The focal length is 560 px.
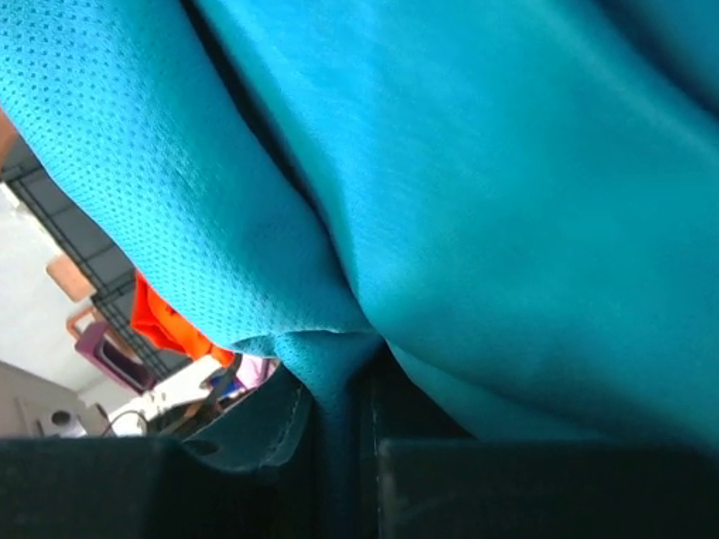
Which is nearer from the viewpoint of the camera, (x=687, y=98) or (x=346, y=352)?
(x=687, y=98)

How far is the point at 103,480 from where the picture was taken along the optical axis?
1.29 inches

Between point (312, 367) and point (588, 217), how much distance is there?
55 mm

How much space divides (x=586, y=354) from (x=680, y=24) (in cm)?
4.7

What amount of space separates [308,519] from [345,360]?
3.1 cm

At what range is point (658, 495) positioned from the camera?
0.103 feet

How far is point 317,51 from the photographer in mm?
82

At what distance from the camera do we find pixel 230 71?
95 millimetres

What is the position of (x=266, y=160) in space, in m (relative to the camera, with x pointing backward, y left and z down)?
(-0.098, 0.016, -0.019)

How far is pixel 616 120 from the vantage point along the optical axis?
0.234ft

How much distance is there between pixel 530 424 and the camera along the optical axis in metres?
0.095

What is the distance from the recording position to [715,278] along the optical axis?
0.073 metres

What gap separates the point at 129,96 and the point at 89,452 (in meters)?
0.067

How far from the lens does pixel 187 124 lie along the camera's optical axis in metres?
0.089

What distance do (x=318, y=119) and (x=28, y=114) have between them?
0.148 ft

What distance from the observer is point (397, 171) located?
3.31 inches

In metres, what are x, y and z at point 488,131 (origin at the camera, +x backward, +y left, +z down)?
(-0.077, -0.018, -0.019)

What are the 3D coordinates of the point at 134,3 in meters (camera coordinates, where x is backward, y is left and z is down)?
(-0.083, 0.034, -0.040)

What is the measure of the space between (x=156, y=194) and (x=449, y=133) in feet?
0.158

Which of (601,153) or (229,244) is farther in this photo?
(229,244)
